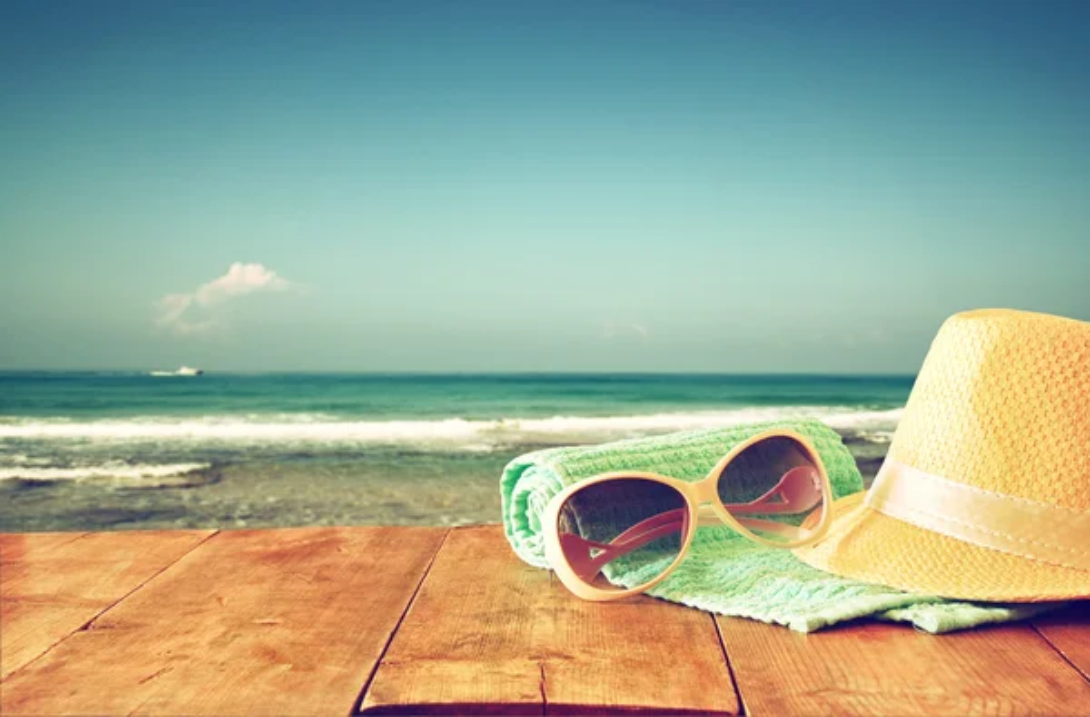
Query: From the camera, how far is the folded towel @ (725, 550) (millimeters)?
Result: 678 mm
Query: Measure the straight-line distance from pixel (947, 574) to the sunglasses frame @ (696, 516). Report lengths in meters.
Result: 0.118 m
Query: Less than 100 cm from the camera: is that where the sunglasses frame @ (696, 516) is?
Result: yep
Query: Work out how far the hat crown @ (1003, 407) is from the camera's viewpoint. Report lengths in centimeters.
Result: 61.3 cm
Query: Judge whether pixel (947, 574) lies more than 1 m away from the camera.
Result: nope
